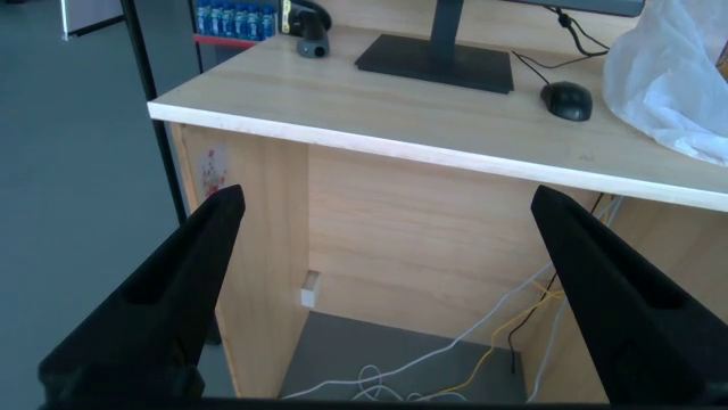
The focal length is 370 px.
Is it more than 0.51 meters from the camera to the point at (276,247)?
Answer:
yep
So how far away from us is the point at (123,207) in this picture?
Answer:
Around 165.8 centimeters.
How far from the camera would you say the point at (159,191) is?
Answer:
Depth: 172.9 centimeters.
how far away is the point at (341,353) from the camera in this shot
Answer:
About 114.0 centimeters.
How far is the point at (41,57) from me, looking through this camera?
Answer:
Approximately 272.4 centimeters.
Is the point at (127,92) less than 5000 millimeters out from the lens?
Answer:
yep
